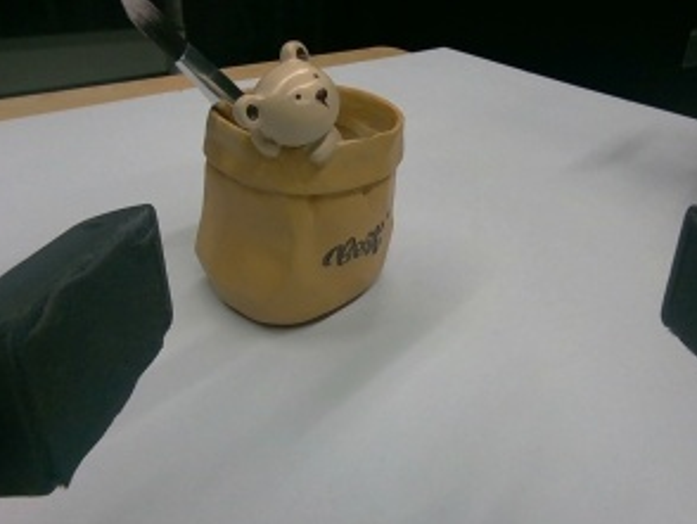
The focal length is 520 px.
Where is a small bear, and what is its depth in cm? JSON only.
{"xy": [290, 107], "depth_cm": 15.5}
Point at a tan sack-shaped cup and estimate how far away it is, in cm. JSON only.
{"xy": [297, 214], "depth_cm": 18.2}
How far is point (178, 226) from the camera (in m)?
0.265
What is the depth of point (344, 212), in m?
0.192
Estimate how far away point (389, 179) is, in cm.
20.8
